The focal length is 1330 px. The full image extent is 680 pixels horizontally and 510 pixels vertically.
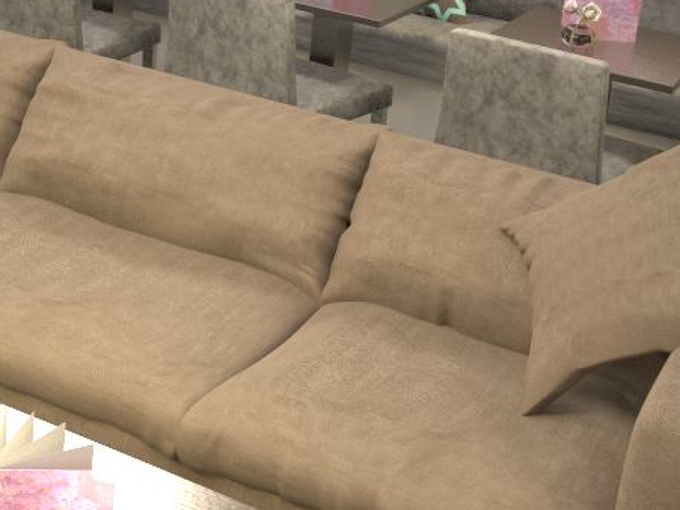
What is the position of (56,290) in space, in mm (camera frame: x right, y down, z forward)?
(-517, 63, 2445)

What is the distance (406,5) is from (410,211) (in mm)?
1293

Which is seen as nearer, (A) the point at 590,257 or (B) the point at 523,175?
(A) the point at 590,257

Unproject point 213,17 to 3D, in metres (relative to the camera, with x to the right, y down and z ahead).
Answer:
(-0.32, -0.59, 3.30)

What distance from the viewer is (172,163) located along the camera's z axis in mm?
2623

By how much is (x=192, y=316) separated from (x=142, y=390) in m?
0.22

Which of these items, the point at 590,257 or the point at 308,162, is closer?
the point at 590,257

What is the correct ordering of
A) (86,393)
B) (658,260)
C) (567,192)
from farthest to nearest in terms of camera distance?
(567,192)
(86,393)
(658,260)

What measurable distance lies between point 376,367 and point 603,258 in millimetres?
433

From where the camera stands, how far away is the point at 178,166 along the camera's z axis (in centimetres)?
262

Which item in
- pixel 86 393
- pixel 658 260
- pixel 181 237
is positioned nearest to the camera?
pixel 658 260

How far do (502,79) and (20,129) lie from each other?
42.5 inches

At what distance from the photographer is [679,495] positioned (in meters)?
1.82

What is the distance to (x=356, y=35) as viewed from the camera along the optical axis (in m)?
4.15

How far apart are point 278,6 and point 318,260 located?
0.87 meters

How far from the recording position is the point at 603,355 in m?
2.13

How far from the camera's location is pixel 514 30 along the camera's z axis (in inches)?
136

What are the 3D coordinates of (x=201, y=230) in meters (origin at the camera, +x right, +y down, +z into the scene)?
(-0.27, -0.05, 2.62)

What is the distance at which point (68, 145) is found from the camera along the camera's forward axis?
270 centimetres

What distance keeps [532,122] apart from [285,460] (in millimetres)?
1204

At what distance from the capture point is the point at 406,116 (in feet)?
14.1

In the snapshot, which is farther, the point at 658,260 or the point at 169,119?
the point at 169,119

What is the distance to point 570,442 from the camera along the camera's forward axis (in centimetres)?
215
